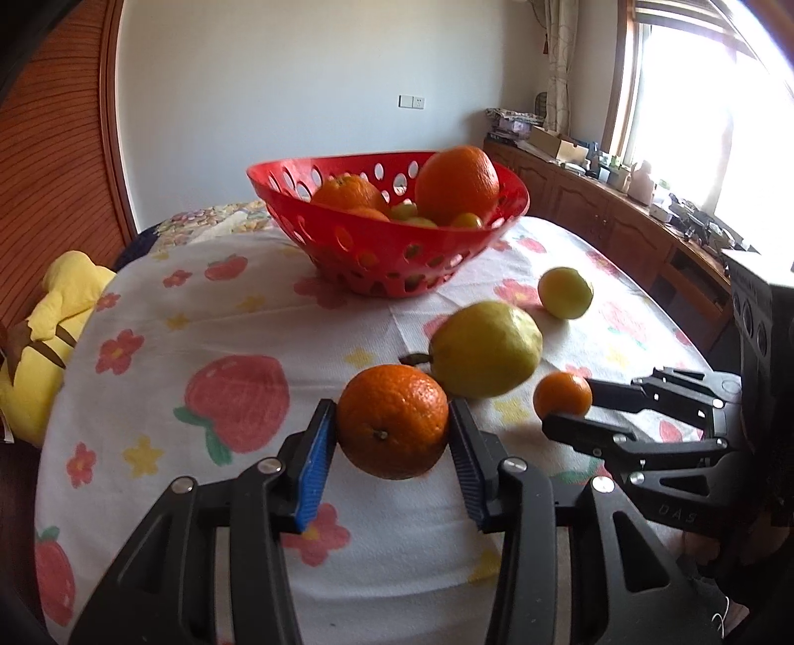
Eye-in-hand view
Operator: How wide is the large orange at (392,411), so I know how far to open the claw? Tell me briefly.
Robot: The large orange at (392,411) is approximately 1.6 in in width.
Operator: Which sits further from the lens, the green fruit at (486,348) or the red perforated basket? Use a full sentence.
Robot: Out of the red perforated basket and the green fruit at (486,348), the one further from the camera is the red perforated basket.
